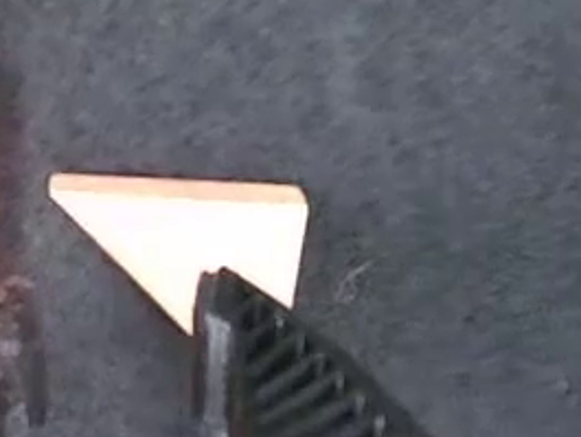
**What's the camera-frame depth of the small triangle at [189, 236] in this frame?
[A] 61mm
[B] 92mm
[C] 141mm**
C

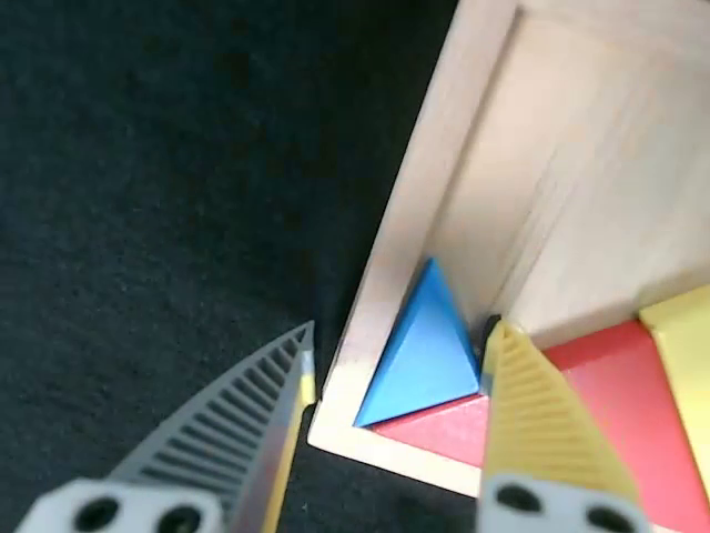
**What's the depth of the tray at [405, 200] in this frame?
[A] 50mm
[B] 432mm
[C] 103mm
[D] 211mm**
C

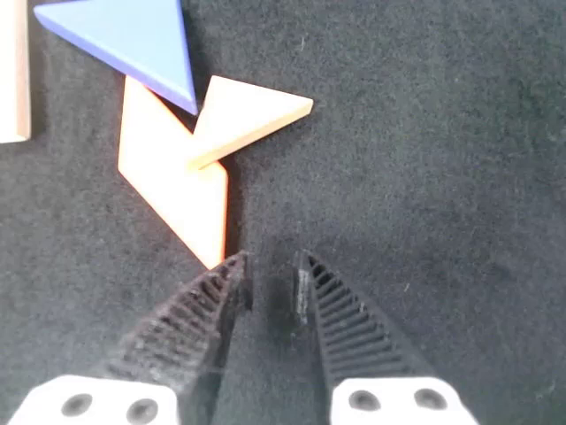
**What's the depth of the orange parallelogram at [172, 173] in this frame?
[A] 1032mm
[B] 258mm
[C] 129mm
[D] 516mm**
C

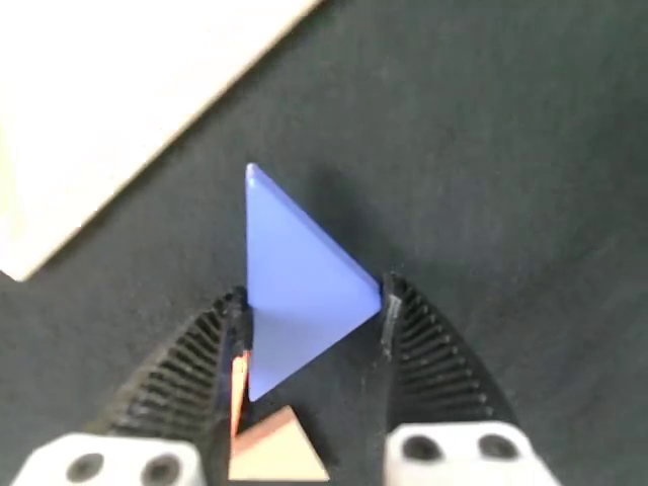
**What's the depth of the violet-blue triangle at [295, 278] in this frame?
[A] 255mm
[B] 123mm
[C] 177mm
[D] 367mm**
B

